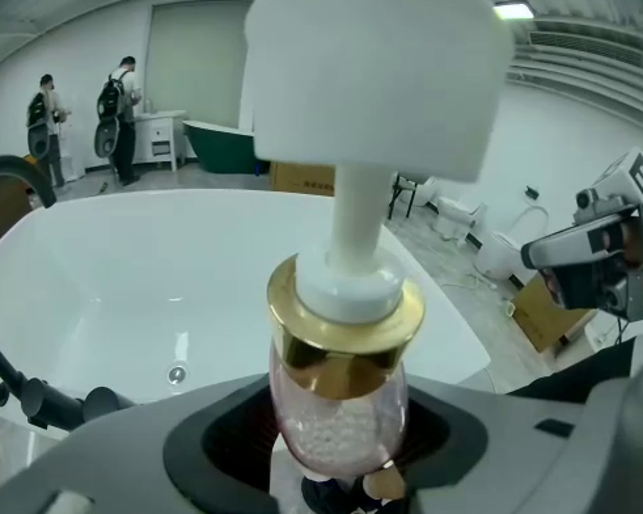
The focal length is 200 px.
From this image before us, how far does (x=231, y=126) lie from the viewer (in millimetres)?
2675

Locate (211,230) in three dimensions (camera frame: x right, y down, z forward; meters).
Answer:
(-0.408, -0.106, 0.685)

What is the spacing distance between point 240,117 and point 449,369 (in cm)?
358.5

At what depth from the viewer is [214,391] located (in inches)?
2.90

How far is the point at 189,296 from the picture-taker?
0.75 meters

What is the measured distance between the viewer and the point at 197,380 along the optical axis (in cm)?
54.5

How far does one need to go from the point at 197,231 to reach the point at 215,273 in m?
0.19

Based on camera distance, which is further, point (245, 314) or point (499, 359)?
point (499, 359)

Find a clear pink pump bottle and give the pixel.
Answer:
[338, 395]

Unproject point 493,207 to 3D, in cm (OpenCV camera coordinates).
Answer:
(249.9, -77.9, 235.5)

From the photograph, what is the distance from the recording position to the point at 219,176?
7.820ft

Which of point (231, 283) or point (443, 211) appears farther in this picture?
point (443, 211)

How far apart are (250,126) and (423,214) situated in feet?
10.01

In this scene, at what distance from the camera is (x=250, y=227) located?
0.74 metres

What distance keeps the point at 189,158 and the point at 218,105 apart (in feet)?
2.97

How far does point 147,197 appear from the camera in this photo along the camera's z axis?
55.6 centimetres

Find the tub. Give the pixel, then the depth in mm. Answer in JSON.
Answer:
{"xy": [224, 150], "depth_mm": 2255}

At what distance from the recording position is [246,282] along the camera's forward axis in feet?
2.69

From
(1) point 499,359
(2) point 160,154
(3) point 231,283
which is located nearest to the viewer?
(3) point 231,283
